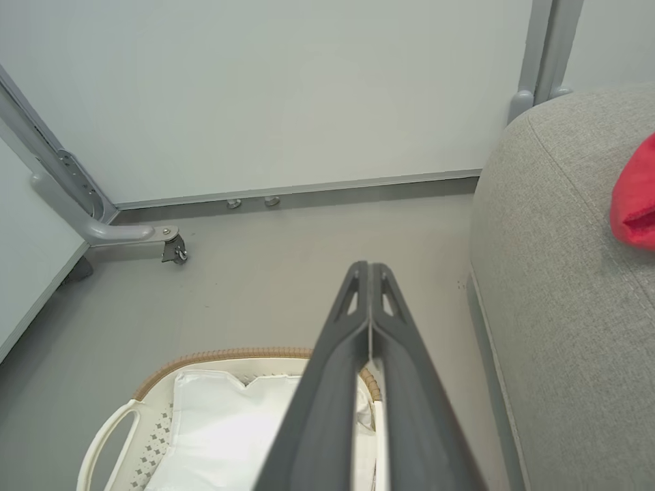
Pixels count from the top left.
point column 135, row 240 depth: 802 mm
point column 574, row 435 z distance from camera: 214 mm
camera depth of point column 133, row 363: 651 mm
